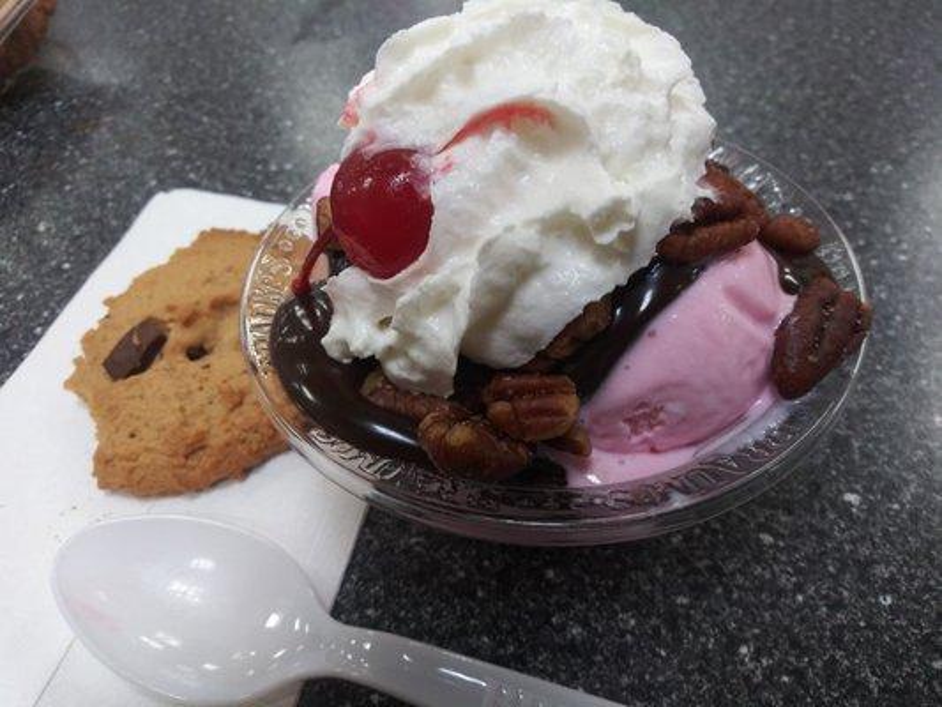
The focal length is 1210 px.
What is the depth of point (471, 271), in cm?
22.5
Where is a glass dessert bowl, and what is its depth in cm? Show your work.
Pixel: (539, 494)
Edge pixels: (269, 414), (836, 414)
Span in pixels = 836 - 269 = 567 px
Real span ≈ 10.9 cm
Depth = focal length · real span / span in pixels = 1210 · 10.9 / 567 = 23.3 cm
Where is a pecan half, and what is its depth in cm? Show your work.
Pixel: (817, 336)
Edge pixels: (780, 391), (849, 292)
Span in pixels = √((849 - 780)² + (391 - 292)²) = 121 px
Real span ≈ 2.4 cm
Depth = focal length · real span / span in pixels = 1210 · 2.4 / 121 = 24.0 cm
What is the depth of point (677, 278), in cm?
23.8
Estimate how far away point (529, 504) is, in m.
0.228
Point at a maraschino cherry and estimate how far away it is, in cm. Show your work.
Pixel: (396, 198)
Edge pixels: (292, 283), (520, 101)
Span in pixels = √((520 - 292)² + (283 - 101)²) = 292 px
Real span ≈ 5.5 cm
Depth = focal length · real span / span in pixels = 1210 · 5.5 / 292 = 22.8 cm
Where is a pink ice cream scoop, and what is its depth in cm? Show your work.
Pixel: (688, 373)
Edge pixels: (591, 483), (776, 266)
Span in pixels = √((776 - 591)² + (483 - 266)²) = 285 px
Real span ≈ 5.7 cm
Depth = focal length · real span / span in pixels = 1210 · 5.7 / 285 = 24.2 cm
